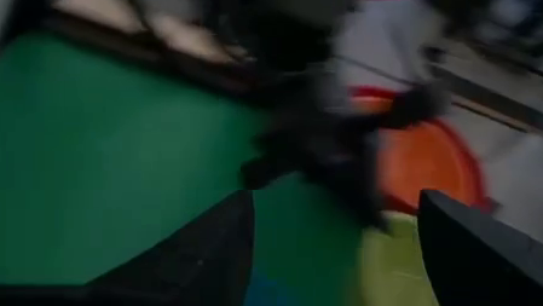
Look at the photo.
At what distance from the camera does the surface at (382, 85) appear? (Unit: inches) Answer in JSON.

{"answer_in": 100.9}

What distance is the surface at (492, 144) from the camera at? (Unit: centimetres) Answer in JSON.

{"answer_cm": 267.7}

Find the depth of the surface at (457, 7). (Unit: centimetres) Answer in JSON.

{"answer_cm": 386.0}

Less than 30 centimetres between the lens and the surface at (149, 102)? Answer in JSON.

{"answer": false}

